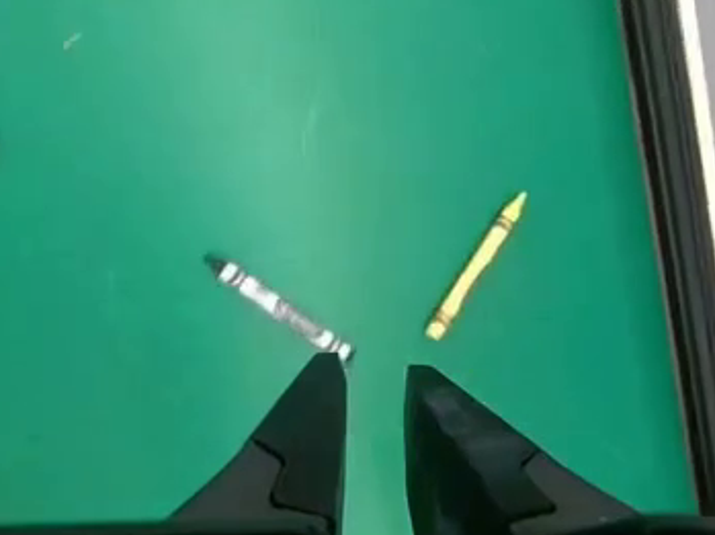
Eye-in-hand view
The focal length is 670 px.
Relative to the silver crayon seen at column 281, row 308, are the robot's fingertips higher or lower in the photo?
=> lower
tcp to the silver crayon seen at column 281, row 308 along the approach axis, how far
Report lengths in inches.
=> approximately 8 in
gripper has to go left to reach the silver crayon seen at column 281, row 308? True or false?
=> true
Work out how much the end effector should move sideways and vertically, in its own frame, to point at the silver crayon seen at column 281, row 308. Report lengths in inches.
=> left by 1 in / down by 3 in
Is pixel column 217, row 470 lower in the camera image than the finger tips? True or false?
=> true
